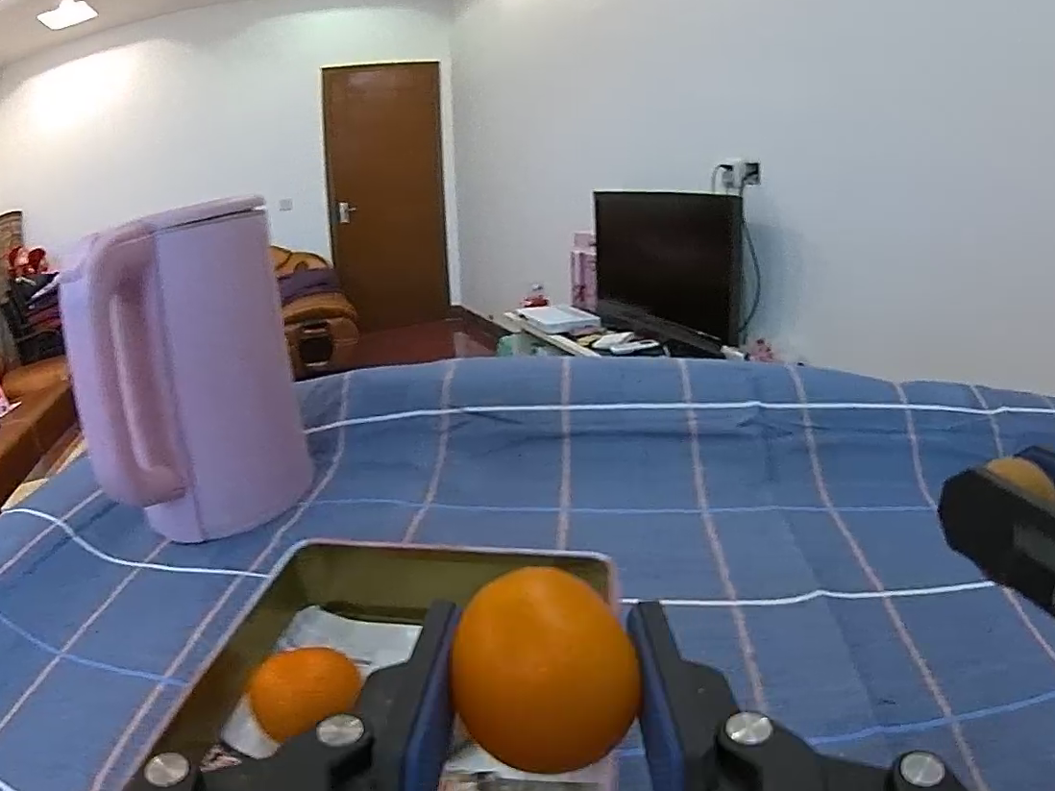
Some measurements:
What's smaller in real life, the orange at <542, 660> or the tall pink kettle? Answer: The orange.
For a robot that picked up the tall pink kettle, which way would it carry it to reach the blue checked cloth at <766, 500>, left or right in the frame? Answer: Right.
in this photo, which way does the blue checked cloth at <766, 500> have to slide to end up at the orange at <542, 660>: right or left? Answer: Left.
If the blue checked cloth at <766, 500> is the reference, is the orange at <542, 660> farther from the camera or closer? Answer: Closer.
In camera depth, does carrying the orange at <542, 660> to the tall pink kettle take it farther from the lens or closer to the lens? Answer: Farther.
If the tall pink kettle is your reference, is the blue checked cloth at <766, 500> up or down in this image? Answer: Down.
